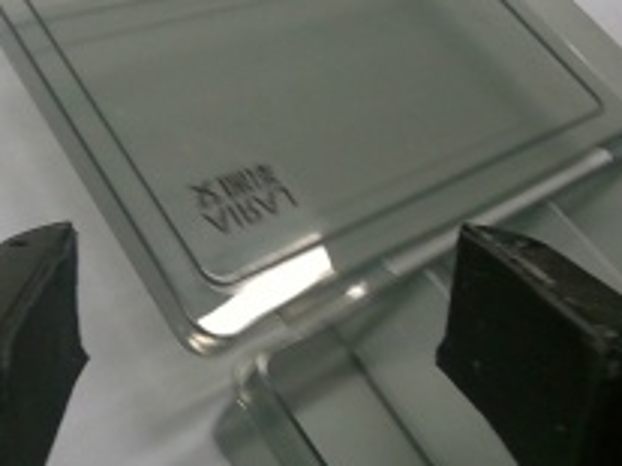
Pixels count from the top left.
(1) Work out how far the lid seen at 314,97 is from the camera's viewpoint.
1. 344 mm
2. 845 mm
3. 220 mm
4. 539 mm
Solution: 3.
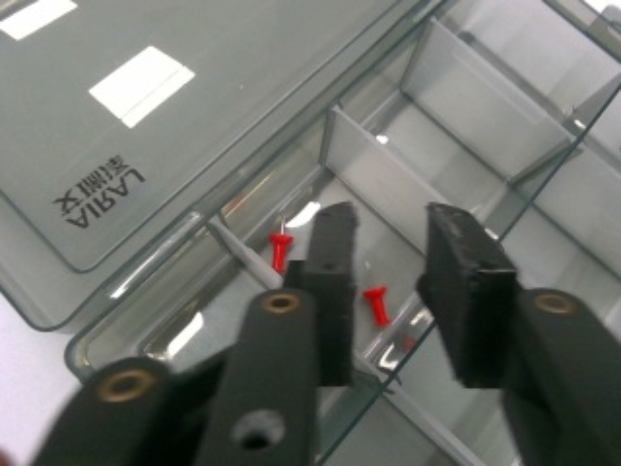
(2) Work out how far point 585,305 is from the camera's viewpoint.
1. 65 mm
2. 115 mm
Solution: 1.
